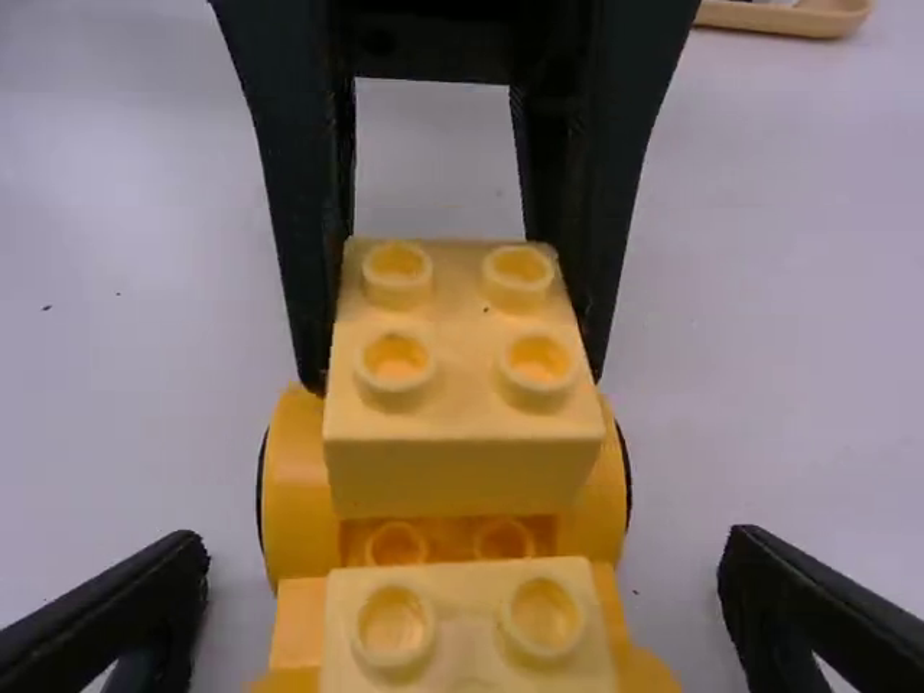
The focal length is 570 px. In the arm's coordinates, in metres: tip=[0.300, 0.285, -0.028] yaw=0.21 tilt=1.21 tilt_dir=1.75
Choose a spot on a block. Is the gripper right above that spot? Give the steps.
Block: at (464, 404)
Spot straight below the gripper: (467, 560)
Gap right in the image ≈ -0.003 m
Gap up in the image ≈ 0.001 m
Image right, in the arm's axes = (cos(yaw), sin(yaw)) = (cos(0.21), sin(0.21)) = (0.978, 0.208)
Image up, in the arm's axes = (-sin(yaw), cos(yaw)) = (-0.208, 0.978)
Move = gap right · image right + gap up · image up = -0.003 · (0.978, 0.208) + 0.001 · (-0.208, 0.978) = (-0.003, 0.000) m
Target = tip + move = (0.300, 0.285) + (-0.003, 0.000) = (0.297, 0.285) m
Distance to move = √((-0.003)² + 0.000²) = 0.003 m
Lined up (within 0.02 m)? 0.003 < 0.02, so yes
